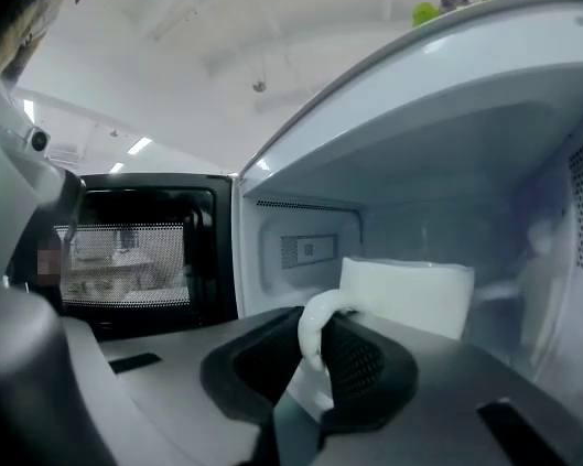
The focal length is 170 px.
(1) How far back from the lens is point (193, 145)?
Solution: Maybe 2.550m.
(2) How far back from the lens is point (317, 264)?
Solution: Maybe 0.308m.
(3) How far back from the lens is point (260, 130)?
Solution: Maybe 3.712m.
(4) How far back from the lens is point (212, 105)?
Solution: Maybe 2.466m.
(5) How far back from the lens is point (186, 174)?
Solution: Maybe 0.192m.
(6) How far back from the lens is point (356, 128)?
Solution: Maybe 0.063m.
